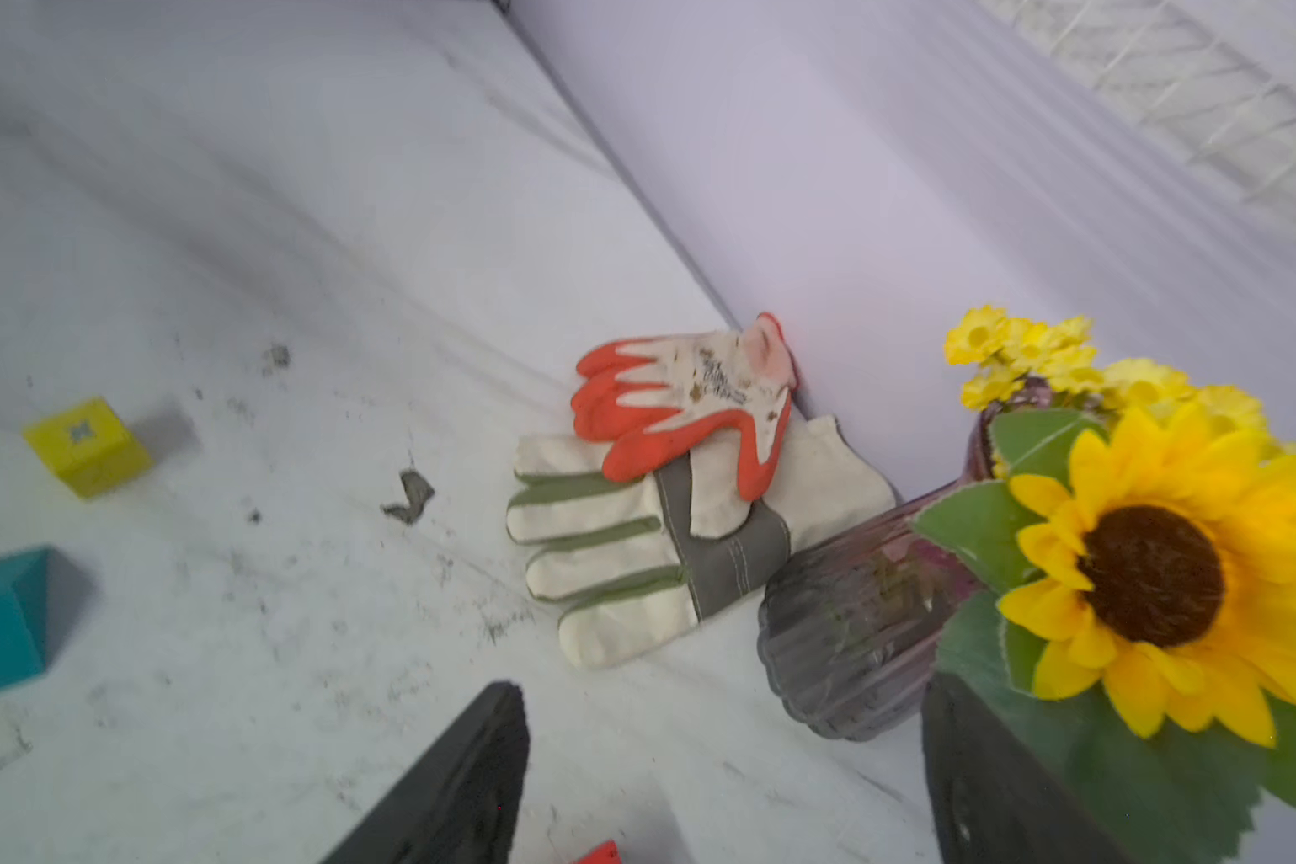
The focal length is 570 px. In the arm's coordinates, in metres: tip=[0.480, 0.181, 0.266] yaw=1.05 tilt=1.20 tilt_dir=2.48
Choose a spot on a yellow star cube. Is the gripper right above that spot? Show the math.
Yellow star cube: pixel (83, 443)
Spot straight below the gripper: (534, 836)
Offset right in the image ≈ -0.238 m
Offset up in the image ≈ 0.133 m
Image right, in the arm's axes = (cos(yaw), sin(yaw)) = (cos(1.05), sin(1.05)) = (0.498, 0.867)
Image up, in the arm's axes = (-sin(yaw), cos(yaw)) = (-0.867, 0.498)
Move = offset right · image right + offset up · image up = -0.238 · (0.498, 0.867) + 0.133 · (-0.867, 0.498) = (-0.234, -0.140) m
Target = tip + move = (0.480, 0.181) + (-0.234, -0.140) = (0.246, 0.041) m
Distance to move = √((-0.234)² + (-0.140)²) = 0.273 m
Lined up (within 0.02 m)? 0.273 ≥ 0.02, so no
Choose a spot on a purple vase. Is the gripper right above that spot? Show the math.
Purple vase: pixel (864, 597)
Spot straight below the gripper: (534, 836)
Offset right in the image ≈ 0.129 m
Offset up in the image ≈ 0.083 m
Image right, in the arm's axes = (cos(yaw), sin(yaw)) = (cos(1.05), sin(1.05)) = (0.498, 0.867)
Image up, in the arm's axes = (-sin(yaw), cos(yaw)) = (-0.867, 0.498)
Move = offset right · image right + offset up · image up = 0.129 · (0.498, 0.867) + 0.083 · (-0.867, 0.498) = (-0.008, 0.153) m
Target = tip + move = (0.480, 0.181) + (-0.008, 0.153) = (0.472, 0.334) m
Distance to move = √((-0.008)² + 0.153²) = 0.153 m
Lined up (within 0.02 m)? 0.153 ≥ 0.02, so no
